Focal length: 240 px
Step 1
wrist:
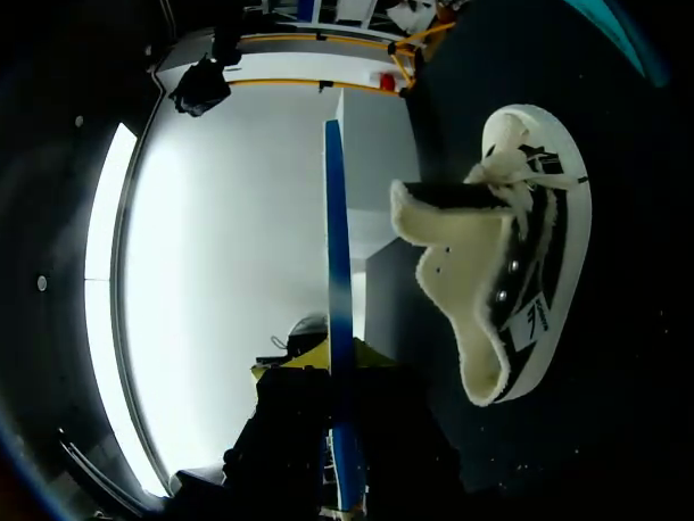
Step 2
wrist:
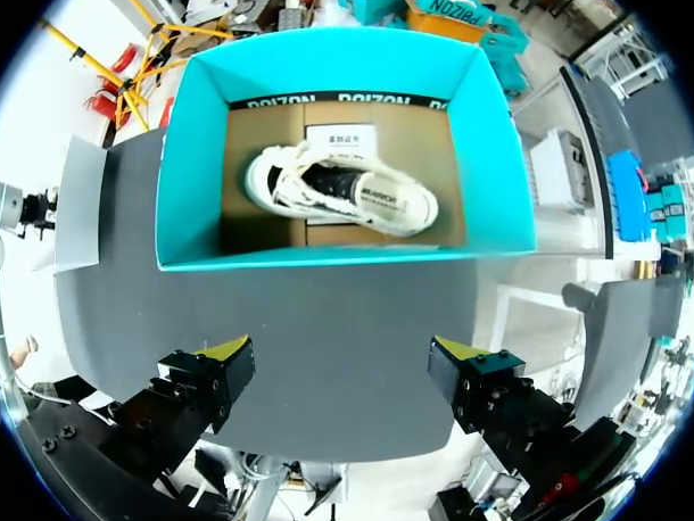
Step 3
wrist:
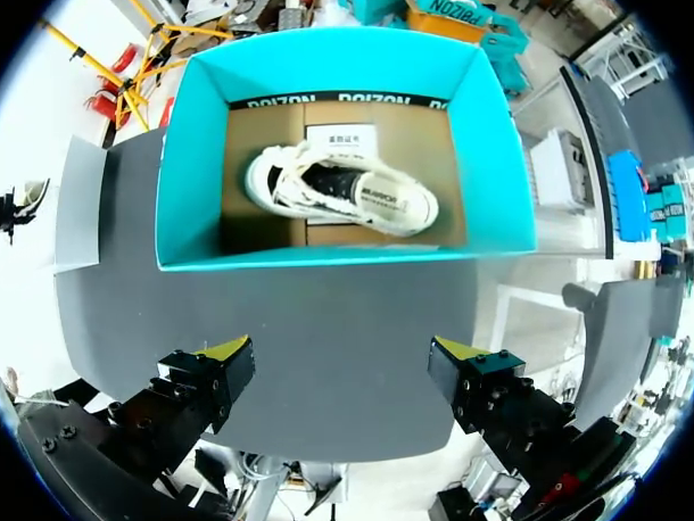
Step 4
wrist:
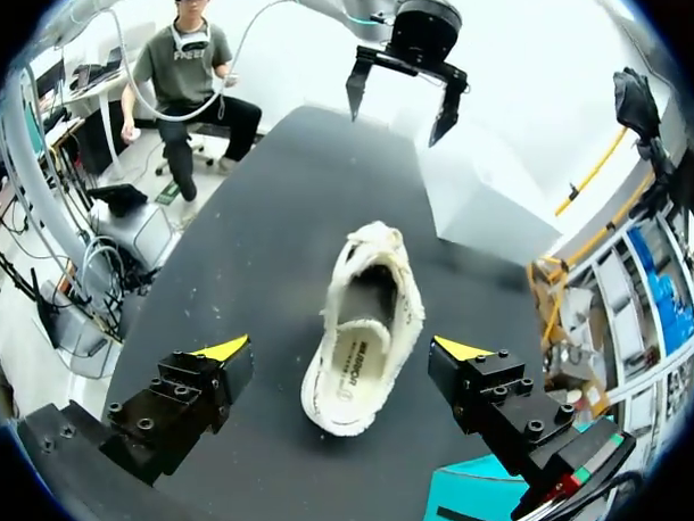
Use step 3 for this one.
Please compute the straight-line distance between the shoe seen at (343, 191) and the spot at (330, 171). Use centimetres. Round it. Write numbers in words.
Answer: Four centimetres.
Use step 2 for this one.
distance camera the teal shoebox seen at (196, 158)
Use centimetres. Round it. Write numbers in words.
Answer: Twenty-five centimetres.
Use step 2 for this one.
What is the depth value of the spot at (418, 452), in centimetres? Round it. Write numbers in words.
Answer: Thirty-seven centimetres.
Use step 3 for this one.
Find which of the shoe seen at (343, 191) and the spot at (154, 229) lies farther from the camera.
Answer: The spot at (154, 229).
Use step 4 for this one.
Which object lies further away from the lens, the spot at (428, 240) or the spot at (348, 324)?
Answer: The spot at (428, 240).
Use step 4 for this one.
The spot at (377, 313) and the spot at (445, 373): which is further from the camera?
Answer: The spot at (377, 313).
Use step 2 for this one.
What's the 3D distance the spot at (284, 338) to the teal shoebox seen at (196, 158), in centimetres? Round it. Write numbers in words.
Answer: Twenty-nine centimetres.
